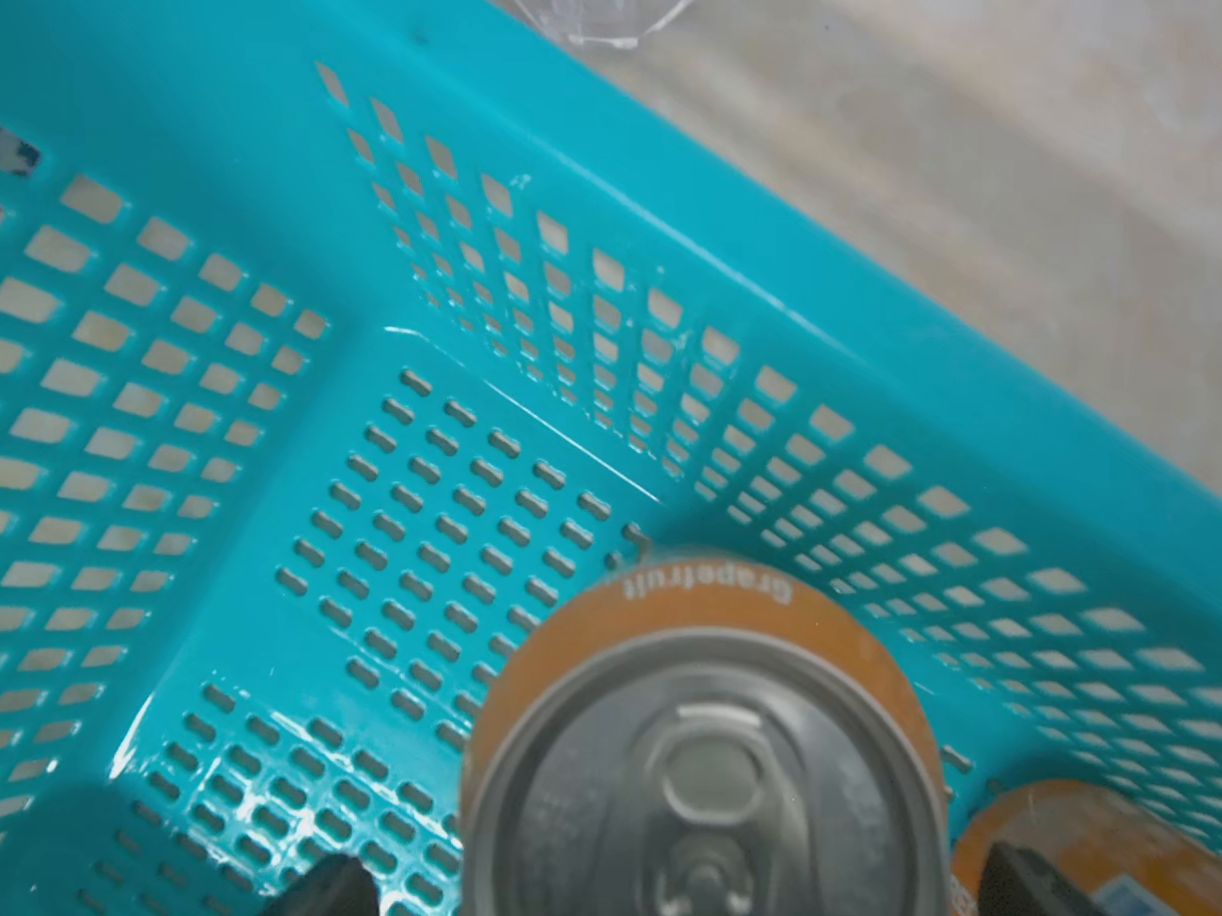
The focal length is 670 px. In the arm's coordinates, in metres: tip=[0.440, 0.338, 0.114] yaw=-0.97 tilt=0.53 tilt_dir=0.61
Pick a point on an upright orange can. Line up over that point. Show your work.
Upright orange can: pixel (705, 808)
Spot straight below the gripper: (684, 860)
Error right in the picture ≈ 0.002 m
Error up in the picture ≈ 0.014 m
Picture right, in the arm's axes = (cos(yaw), sin(yaw)) = (cos(-0.97), sin(-0.97)) = (0.565, -0.825)
Picture up, in the arm's axes = (-sin(yaw), cos(yaw)) = (0.825, 0.565)
Move = error right × picture right + error up × picture up = 0.002 × (0.565, -0.825) + 0.014 × (0.825, 0.565) = (0.013, 0.006) m
New position = tip + move = (0.440, 0.338) + (0.013, 0.006) = (0.453, 0.344) m
Length of the move = √(0.013² + 0.006²) = 0.014 m
Lined up already (within 0.02 m)? 0.014 < 0.02, so yes
